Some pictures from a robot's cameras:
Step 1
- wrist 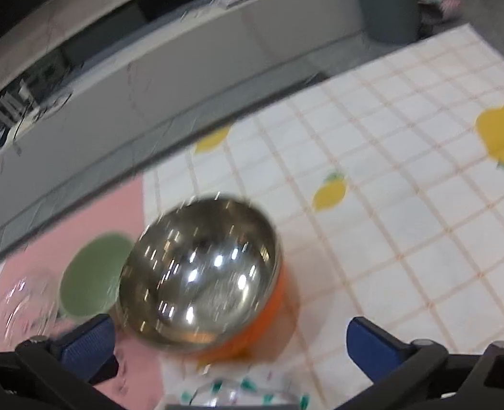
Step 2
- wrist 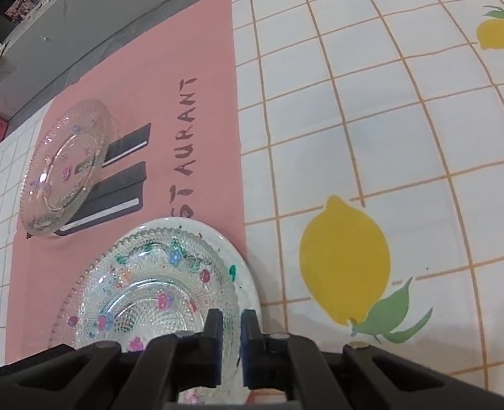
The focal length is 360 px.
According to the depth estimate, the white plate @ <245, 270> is 18.9 centimeters from the camera.
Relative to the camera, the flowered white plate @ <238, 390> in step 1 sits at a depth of 23.8 centimeters.
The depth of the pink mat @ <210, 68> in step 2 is 28.7 centimeters.
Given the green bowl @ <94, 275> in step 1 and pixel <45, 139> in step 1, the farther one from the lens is pixel <45, 139> in step 1.
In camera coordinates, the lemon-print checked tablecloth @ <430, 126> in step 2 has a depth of 18.3 centimeters.
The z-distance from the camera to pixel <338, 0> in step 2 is 25.3 centimeters.
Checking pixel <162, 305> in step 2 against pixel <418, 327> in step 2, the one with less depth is pixel <418, 327> in step 2.
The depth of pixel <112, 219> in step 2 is 27.3 centimeters.
